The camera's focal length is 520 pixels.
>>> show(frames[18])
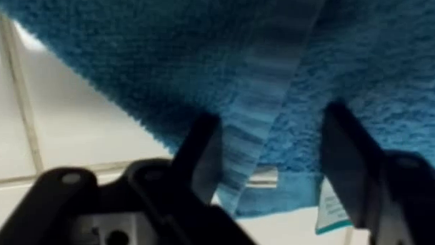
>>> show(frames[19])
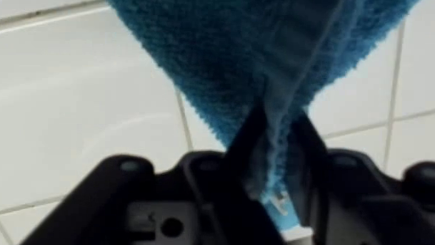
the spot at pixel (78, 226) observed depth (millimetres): 103
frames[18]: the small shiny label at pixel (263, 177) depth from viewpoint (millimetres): 177
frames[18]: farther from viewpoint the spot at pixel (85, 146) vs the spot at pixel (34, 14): spot at pixel (85, 146)
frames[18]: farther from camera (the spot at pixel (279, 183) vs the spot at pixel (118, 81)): spot at pixel (279, 183)
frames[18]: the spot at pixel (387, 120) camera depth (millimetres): 168
